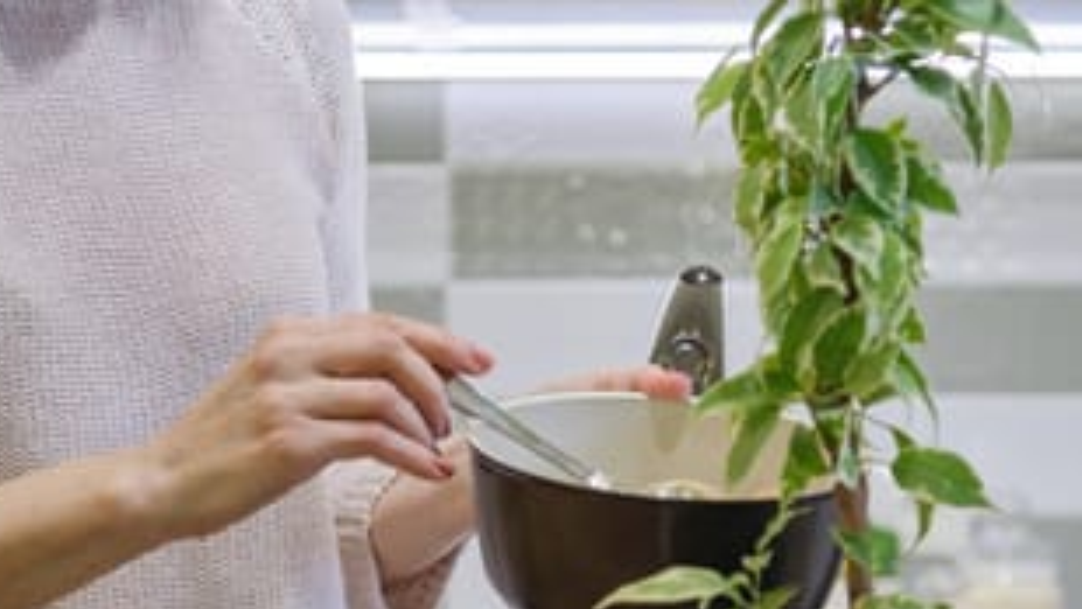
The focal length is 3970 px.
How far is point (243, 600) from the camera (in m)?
1.974
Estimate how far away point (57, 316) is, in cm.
192.0
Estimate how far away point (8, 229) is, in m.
1.923
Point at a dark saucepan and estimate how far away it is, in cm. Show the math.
Location: (628, 519)
Endpoints: (474, 495), (828, 533)
Span in pixels = √((828 - 474)² + (533 - 495)²) = 356 px
Real span ≈ 14.2 cm
Depth = focal length × real span / span in pixels = 3970 × 14.2 / 356 = 158.4 cm
